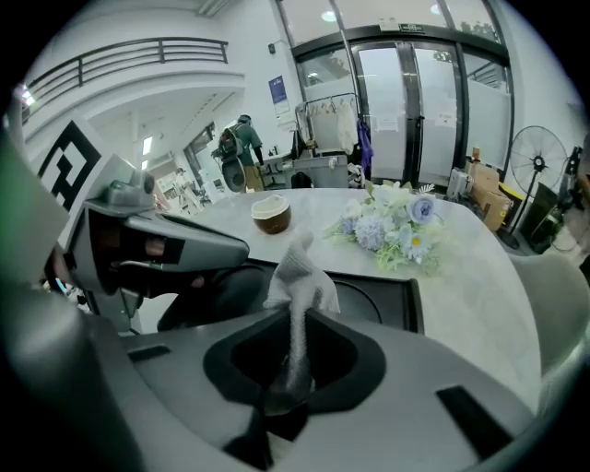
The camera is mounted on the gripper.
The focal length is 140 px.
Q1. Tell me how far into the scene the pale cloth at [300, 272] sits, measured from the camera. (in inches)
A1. 5 inches.

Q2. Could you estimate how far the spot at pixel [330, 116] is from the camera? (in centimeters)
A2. 177 centimeters.

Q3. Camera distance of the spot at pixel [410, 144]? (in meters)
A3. 1.53 meters.

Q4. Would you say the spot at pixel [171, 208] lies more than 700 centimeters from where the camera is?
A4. No.

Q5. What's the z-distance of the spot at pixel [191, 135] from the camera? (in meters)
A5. 2.99 meters.

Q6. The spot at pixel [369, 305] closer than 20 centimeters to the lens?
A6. Yes.

